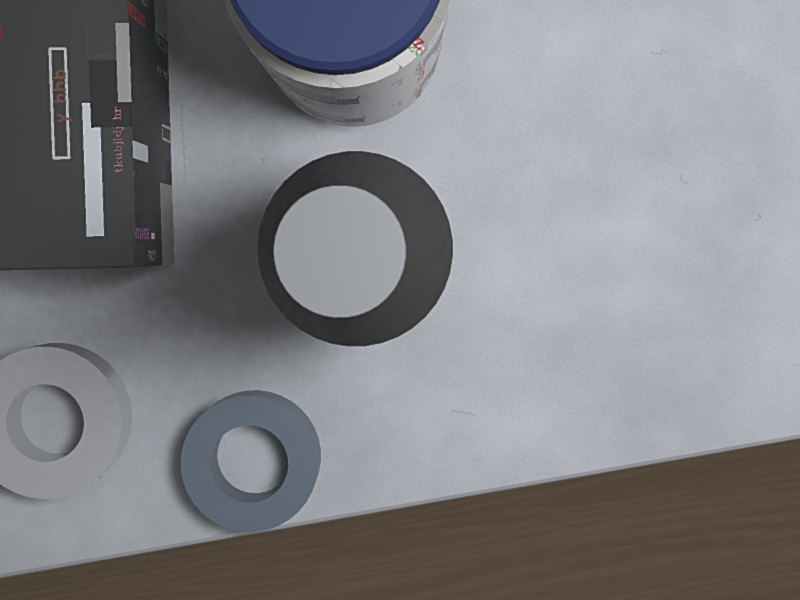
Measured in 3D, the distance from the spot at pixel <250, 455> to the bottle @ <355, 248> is 25 centimetres.
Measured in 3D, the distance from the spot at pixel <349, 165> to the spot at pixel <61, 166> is 13 centimetres.
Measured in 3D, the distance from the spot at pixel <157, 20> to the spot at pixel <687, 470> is 98 centimetres.
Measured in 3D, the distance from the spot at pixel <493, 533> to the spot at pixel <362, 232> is 109 centimetres.
